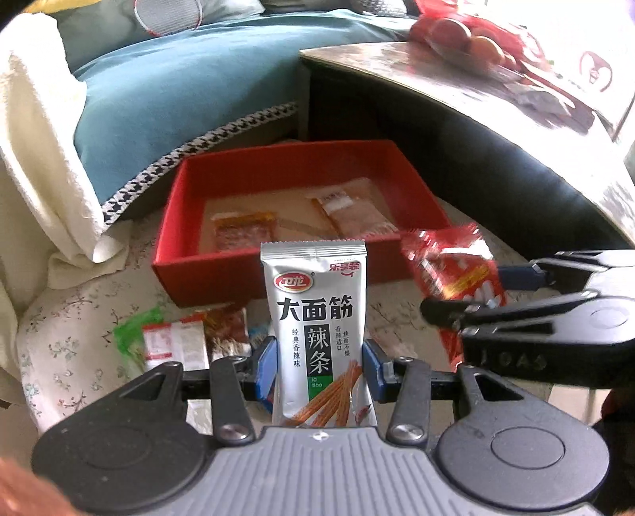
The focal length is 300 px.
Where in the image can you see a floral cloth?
[68, 337]

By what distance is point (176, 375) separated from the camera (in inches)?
3.28

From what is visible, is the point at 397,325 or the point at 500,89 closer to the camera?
the point at 397,325

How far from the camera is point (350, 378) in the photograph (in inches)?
5.65

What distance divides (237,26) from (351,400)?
794 mm

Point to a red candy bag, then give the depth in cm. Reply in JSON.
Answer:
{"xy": [448, 274], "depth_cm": 18.3}

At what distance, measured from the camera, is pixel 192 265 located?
23.3cm

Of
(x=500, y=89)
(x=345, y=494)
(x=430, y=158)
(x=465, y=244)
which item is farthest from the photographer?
(x=500, y=89)

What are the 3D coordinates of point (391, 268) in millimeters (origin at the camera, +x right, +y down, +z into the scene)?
(71, -6, 288)

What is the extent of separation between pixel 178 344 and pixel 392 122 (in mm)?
375

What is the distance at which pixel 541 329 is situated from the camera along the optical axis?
0.087 meters

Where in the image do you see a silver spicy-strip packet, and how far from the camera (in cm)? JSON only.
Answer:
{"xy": [317, 329], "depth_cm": 15.4}

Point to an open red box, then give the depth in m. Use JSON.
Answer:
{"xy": [186, 222], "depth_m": 0.316}

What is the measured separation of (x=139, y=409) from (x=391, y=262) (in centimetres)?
25.4

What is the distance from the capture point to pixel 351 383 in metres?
0.143

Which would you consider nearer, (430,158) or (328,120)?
(430,158)

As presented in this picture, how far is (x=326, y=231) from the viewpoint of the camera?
13.59 inches

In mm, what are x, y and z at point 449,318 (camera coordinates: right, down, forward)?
(70, 24, 147)

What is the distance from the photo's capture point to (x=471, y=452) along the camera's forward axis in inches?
1.93

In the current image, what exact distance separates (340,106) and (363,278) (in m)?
0.358

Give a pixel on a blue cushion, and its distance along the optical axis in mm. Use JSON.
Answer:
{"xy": [178, 91], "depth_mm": 280}

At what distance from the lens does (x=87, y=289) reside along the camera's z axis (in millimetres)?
276
